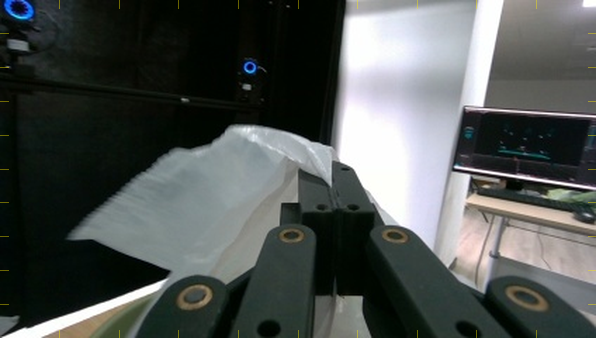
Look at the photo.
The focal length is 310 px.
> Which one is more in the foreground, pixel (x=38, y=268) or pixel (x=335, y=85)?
pixel (x=38, y=268)
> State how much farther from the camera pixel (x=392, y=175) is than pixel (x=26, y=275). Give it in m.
0.70
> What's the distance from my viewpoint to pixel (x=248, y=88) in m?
1.57
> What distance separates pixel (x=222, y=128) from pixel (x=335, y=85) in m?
0.62
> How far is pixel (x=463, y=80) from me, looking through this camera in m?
1.53
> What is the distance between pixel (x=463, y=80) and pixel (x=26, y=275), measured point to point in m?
2.02
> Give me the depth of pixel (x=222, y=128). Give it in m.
1.55
